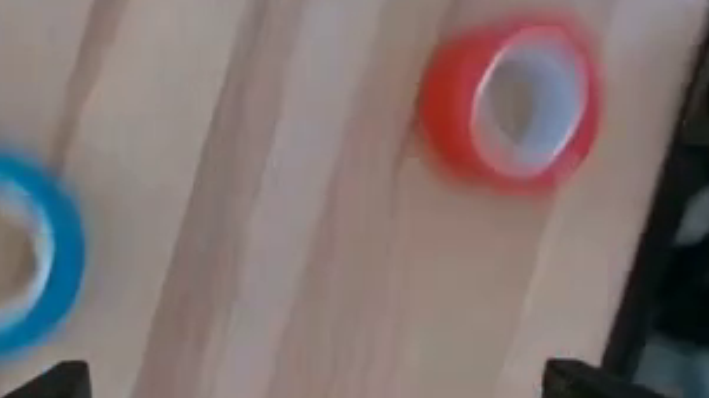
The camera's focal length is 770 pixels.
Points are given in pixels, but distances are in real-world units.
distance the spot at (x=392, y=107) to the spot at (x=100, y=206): 4 in.
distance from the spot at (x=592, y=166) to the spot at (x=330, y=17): 5 in.
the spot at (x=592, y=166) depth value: 12 in.
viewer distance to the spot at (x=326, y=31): 10 in.
